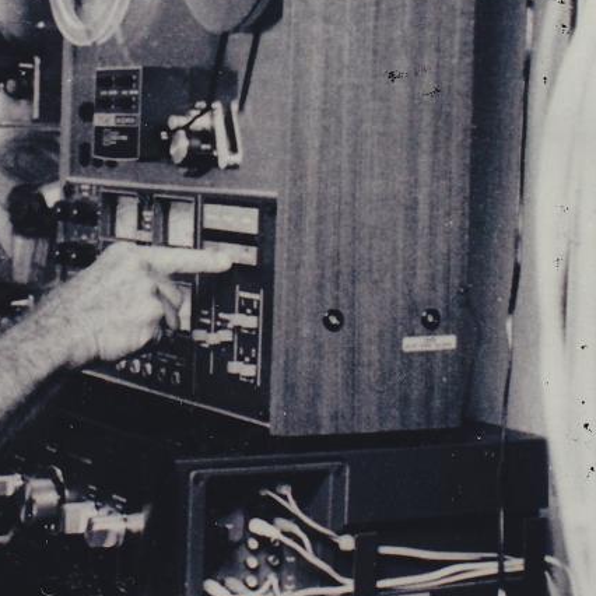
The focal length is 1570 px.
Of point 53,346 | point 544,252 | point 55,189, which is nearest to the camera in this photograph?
point 544,252

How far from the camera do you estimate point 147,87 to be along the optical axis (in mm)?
1831

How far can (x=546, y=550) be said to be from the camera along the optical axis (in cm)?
173

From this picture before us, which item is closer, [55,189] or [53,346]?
[53,346]

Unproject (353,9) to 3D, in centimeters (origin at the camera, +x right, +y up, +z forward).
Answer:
(6, 30, 159)

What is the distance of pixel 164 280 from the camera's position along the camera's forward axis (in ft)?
5.48

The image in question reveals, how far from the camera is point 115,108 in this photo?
6.21ft

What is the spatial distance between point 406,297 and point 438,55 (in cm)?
26

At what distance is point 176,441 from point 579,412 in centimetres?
46

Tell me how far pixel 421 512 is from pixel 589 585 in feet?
1.34

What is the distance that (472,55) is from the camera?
1.67 meters

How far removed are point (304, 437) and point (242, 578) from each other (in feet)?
0.50

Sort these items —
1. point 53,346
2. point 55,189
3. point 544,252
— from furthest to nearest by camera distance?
point 55,189
point 53,346
point 544,252

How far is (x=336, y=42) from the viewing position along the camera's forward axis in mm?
1587

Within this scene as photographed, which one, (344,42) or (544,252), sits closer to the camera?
(544,252)

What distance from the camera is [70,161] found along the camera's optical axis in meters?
2.03

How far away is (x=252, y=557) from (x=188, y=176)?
0.44 m

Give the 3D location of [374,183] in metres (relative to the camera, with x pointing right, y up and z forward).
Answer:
(0.08, 0.12, 1.63)

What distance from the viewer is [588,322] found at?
3.96 feet

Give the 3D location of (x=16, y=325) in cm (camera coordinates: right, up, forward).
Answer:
(-29, -3, 160)

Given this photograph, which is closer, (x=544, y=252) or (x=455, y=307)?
(x=544, y=252)

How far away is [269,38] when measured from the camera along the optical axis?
5.41 feet

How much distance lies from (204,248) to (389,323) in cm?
22
